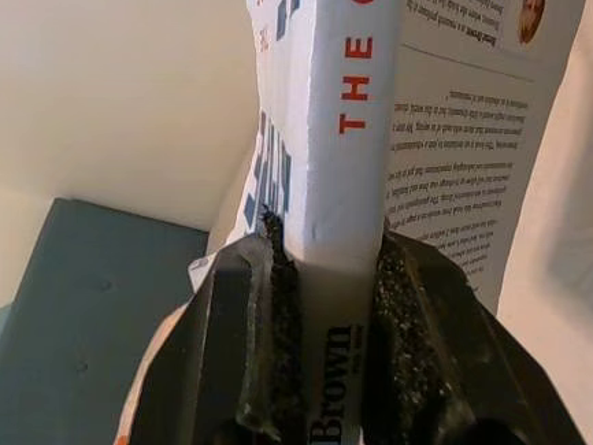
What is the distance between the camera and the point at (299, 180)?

Depth: 7.4cm.

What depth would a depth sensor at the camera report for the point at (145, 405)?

6.3cm or so.

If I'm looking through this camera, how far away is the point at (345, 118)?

7.2cm or so.

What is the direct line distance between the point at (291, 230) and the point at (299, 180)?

Looks like 0.8cm.

